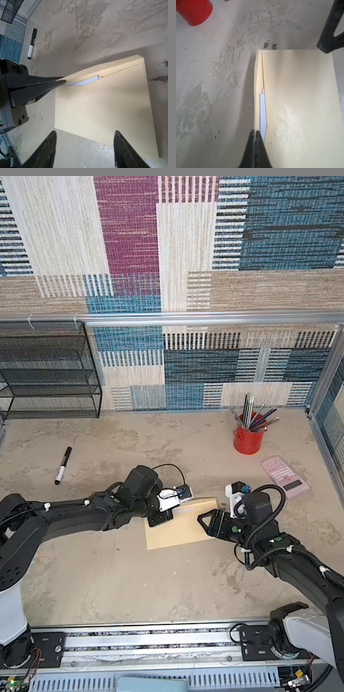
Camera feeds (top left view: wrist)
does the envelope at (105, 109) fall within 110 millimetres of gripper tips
Yes.
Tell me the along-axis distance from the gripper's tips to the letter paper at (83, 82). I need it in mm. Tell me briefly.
About 114 millimetres.
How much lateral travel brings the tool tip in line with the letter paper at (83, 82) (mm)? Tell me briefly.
Close to 5 millimetres to the left.
